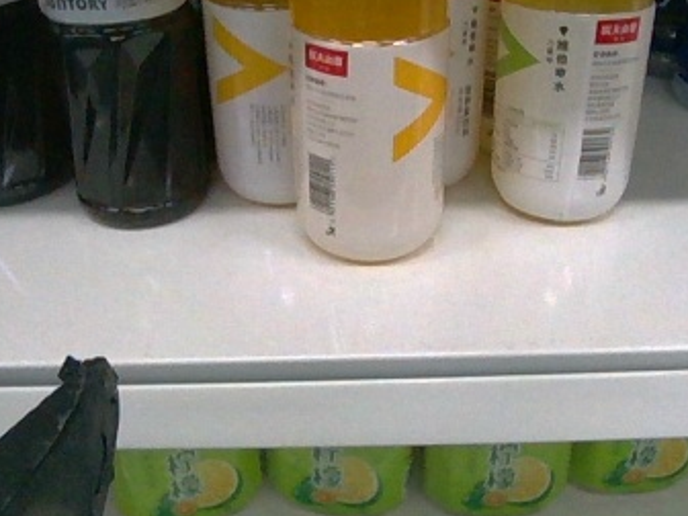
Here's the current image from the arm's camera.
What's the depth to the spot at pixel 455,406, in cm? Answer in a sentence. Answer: The camera is separated from the spot at pixel 455,406 by 32.2 centimeters.
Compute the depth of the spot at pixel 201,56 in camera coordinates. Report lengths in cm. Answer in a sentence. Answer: Along the camera's viewing axis, the spot at pixel 201,56 is 37.6 centimeters out.
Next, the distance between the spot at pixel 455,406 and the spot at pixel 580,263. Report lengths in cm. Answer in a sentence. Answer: A straight line from the spot at pixel 455,406 to the spot at pixel 580,263 would be 8.8 centimeters long.
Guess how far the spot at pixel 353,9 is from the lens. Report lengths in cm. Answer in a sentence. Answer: The range from the camera to the spot at pixel 353,9 is 30.0 centimeters.
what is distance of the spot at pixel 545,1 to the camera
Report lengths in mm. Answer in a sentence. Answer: The spot at pixel 545,1 lies at roughly 333 millimeters from the camera.
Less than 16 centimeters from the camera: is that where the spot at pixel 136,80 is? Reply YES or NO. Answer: NO
